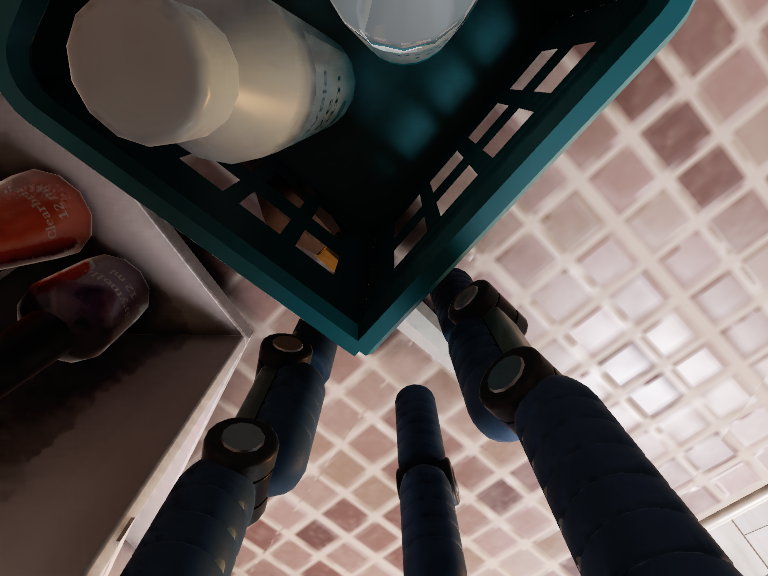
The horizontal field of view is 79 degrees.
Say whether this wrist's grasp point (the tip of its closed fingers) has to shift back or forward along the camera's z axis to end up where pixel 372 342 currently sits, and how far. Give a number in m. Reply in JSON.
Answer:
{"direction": "back", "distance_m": 0.048}

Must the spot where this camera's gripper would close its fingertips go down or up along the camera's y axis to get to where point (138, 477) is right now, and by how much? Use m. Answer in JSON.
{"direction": "down", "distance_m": 0.022}

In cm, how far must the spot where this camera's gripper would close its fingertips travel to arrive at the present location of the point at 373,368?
4.6

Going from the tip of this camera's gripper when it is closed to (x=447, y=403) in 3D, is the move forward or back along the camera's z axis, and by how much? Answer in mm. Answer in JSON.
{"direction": "forward", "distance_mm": 49}

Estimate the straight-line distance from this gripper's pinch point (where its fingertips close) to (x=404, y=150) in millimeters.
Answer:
73

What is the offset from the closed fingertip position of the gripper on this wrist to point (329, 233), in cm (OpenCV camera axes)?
(-2.3, -4.2, -0.9)

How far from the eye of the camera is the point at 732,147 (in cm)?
16.5

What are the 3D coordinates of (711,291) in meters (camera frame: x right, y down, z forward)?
(0.130, 0.001, 0.187)

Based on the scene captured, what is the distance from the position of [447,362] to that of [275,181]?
0.10 m

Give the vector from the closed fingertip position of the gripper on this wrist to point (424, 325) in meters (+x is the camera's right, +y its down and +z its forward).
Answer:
(0.011, -0.009, 0.017)

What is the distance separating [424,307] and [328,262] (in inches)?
1.64

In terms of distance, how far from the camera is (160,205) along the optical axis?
0.11m

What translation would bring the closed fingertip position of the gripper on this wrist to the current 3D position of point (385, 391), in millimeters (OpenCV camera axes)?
(-4, 24, 48)

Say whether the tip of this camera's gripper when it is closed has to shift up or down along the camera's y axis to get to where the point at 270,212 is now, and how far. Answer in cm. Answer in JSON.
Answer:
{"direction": "up", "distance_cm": 5.0}

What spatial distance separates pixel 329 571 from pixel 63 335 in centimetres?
20.2

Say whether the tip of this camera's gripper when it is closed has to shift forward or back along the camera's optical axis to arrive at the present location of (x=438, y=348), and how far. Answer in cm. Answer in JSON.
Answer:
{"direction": "forward", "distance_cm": 2.0}

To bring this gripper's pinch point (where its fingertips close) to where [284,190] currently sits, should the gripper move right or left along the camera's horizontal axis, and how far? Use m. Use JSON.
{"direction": "left", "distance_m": 0.039}

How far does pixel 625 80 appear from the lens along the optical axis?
9.1cm

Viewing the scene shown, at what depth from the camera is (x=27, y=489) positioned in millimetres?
109

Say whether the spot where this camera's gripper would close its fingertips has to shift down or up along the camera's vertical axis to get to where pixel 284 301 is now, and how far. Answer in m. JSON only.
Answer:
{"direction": "up", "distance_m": 0.020}
